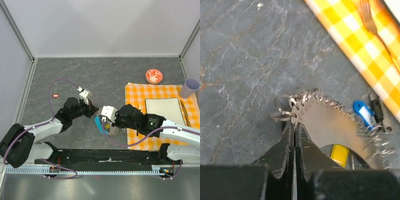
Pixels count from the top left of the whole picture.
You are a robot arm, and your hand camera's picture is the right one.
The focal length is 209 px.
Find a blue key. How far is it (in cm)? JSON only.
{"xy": [363, 114], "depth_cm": 28.4}
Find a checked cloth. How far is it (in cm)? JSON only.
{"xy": [337, 17], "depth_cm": 30.7}
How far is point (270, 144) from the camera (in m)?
0.228
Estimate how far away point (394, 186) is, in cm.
3.2
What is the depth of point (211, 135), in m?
0.208
